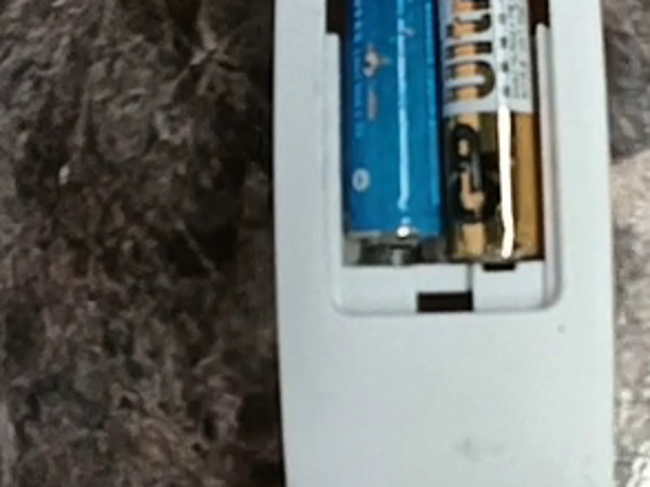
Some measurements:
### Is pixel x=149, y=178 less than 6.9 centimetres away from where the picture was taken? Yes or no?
No.

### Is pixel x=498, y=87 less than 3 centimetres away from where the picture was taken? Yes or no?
No.

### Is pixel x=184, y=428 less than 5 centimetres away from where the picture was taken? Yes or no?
No.

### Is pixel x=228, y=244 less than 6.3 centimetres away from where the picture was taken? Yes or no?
No.

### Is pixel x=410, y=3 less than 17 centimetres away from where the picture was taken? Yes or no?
Yes.

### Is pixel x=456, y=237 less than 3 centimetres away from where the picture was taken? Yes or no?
No.

